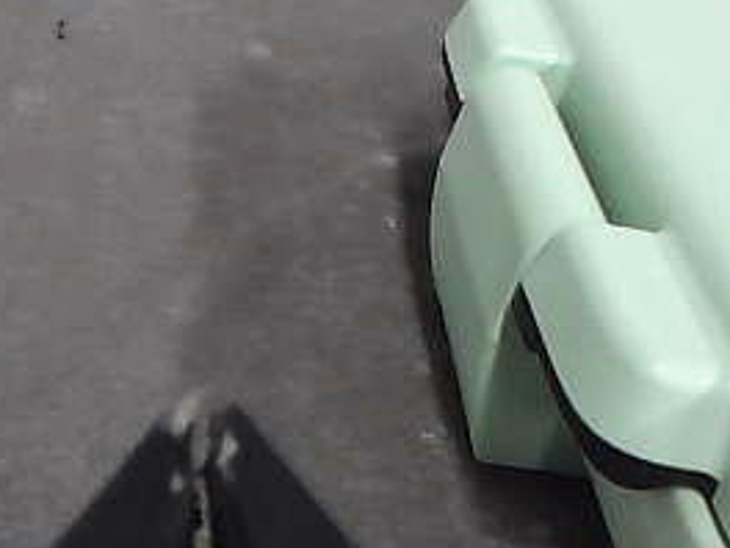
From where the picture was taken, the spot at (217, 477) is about 10 centimetres away.
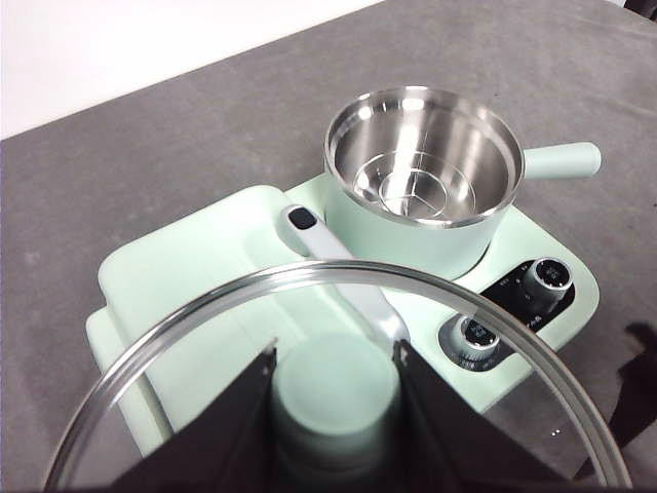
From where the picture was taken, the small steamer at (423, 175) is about 44 centimetres away.
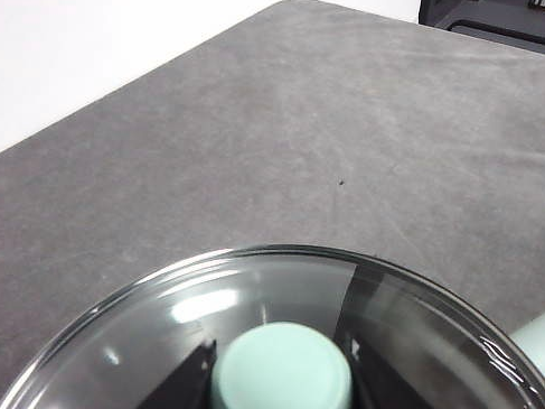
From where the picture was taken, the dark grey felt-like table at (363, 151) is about 49 centimetres away.
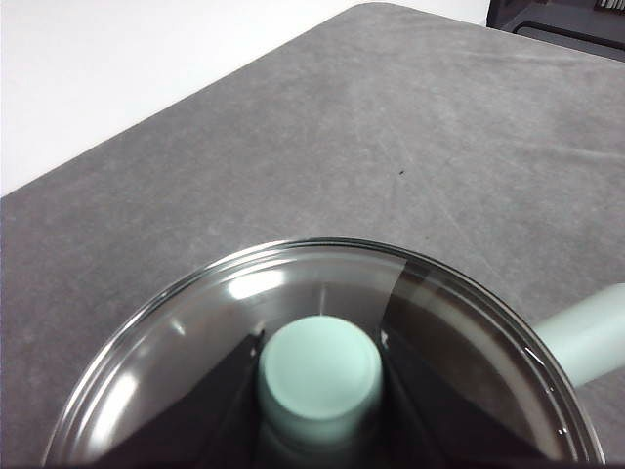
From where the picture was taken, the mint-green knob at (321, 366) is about 10 centimetres away.
